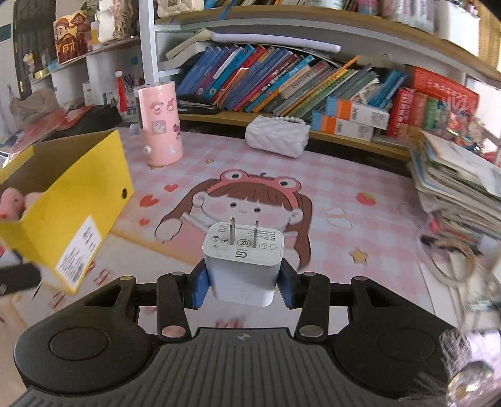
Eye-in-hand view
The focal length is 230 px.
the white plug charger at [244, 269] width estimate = 37 mm.
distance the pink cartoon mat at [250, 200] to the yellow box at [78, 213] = 240 mm.
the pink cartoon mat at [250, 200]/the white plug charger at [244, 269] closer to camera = The white plug charger.
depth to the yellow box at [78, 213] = 227 mm.
